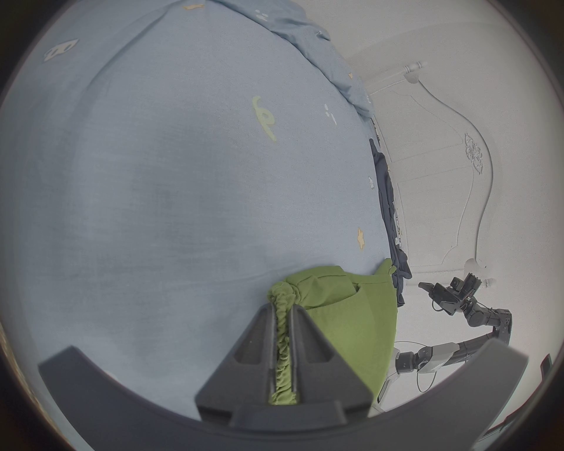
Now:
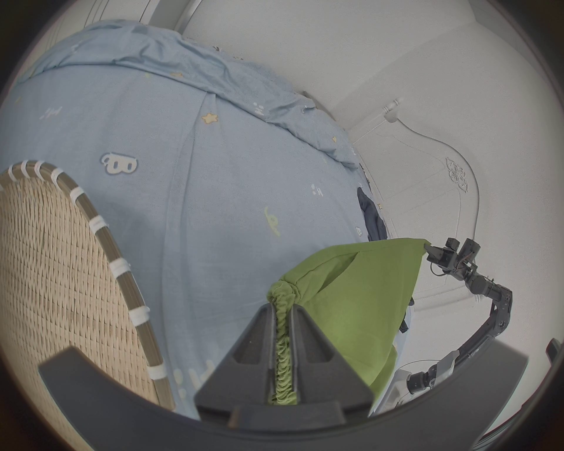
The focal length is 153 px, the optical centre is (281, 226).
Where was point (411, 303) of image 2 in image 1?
[409, 277]
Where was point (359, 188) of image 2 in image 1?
[371, 139]
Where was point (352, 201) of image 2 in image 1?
[364, 148]
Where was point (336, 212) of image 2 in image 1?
[349, 148]
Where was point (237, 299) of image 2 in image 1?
[167, 237]
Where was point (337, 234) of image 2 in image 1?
[351, 174]
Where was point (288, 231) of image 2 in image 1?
[289, 139]
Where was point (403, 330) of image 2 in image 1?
[398, 304]
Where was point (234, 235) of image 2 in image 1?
[186, 113]
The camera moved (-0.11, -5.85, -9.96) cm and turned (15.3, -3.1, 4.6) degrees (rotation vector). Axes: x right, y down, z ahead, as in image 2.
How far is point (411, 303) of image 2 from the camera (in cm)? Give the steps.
Match in image 1: (409, 277)
Lens distortion: too large to triangulate
Depth by eye ~ 52.7 cm
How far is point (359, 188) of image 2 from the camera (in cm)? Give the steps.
Match in image 1: (371, 139)
Lens distortion: too large to triangulate
Depth by eye ~ 70.7 cm
